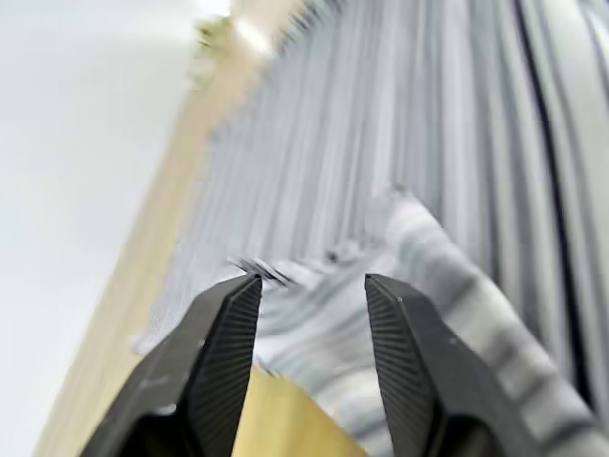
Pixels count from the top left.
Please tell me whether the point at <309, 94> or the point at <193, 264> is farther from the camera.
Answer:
The point at <193, 264>.
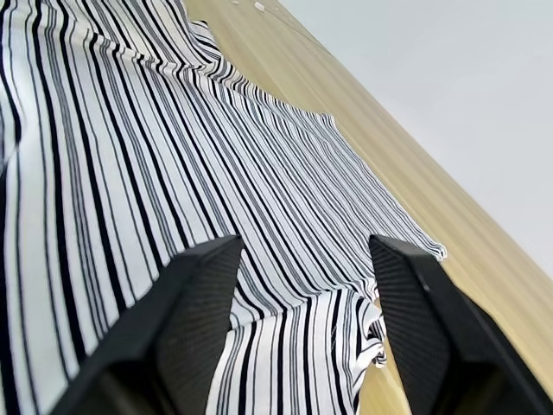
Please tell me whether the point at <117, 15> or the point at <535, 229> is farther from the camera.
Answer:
The point at <535, 229>.
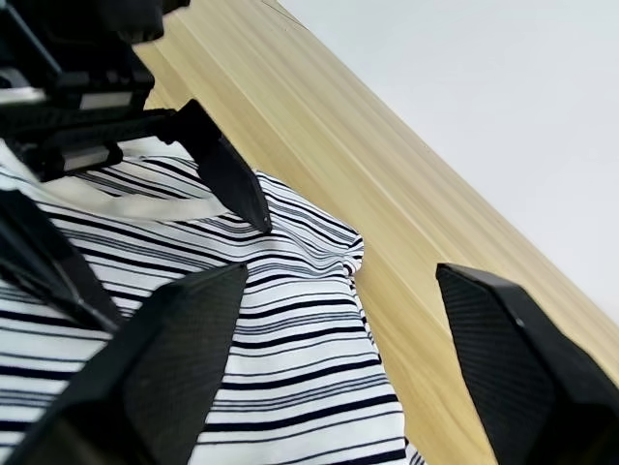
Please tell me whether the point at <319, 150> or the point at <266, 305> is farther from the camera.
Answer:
The point at <319, 150>.
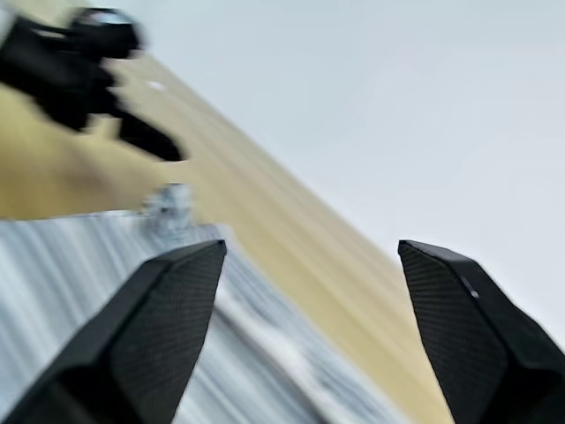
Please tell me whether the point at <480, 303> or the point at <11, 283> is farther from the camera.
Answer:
The point at <11, 283>.
